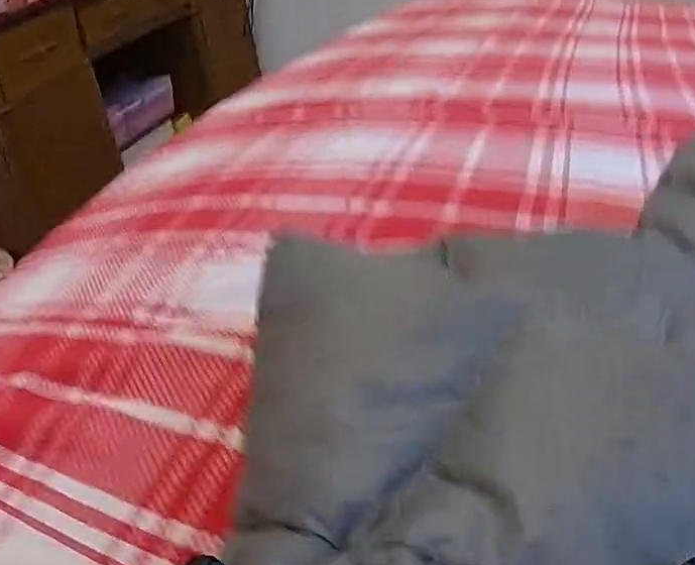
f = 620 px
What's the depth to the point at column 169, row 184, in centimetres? ~44.2 centimetres.
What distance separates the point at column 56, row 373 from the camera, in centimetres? ~26.7 centimetres.
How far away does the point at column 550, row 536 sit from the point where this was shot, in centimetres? ~10.5 centimetres.
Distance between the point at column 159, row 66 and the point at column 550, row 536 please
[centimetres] ~209.4 centimetres.
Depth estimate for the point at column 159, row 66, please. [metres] ~1.928 metres.
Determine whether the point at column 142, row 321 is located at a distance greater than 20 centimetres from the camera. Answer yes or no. Yes.
